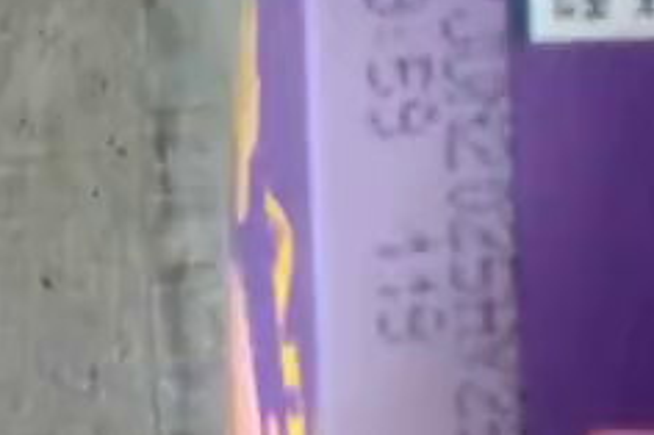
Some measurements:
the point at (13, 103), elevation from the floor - 0.0 centimeters
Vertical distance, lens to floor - 49.8 centimeters
